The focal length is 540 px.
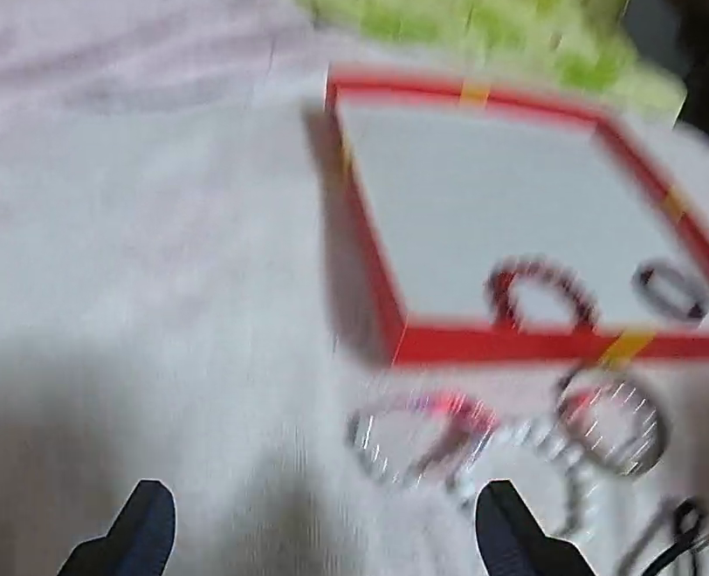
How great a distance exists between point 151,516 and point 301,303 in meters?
0.168

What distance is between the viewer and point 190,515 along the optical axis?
0.170 metres

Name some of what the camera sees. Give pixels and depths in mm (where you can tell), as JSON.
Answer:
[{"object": "red-rimmed box", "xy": [575, 348], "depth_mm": 235}, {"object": "pink cloth", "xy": [147, 242], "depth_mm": 271}, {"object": "black cord", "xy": [671, 543]}, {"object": "clear beaded bracelet", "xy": [409, 442]}, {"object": "silver bangle", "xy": [610, 421]}, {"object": "red beaded bracelet", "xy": [540, 291]}]

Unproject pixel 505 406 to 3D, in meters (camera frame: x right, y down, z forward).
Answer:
(0.068, 0.052, 0.230)

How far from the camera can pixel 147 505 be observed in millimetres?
95

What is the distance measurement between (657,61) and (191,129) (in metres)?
1.034

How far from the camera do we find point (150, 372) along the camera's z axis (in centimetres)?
21.1

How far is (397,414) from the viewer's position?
0.715ft

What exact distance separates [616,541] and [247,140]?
33.2 cm

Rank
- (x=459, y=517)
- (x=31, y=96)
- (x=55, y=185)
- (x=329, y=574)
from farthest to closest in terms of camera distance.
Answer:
(x=31, y=96) > (x=55, y=185) > (x=459, y=517) > (x=329, y=574)

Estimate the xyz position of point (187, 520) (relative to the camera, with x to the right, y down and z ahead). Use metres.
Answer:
(-0.058, 0.080, 0.168)

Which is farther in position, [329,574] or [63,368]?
[63,368]

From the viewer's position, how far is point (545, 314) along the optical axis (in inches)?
10.55

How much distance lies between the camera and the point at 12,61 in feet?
1.301

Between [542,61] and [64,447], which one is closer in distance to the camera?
[64,447]

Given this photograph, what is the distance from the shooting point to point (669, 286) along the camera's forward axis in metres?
0.313

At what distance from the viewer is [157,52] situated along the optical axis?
426 mm

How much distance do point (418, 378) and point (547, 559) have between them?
0.152 m
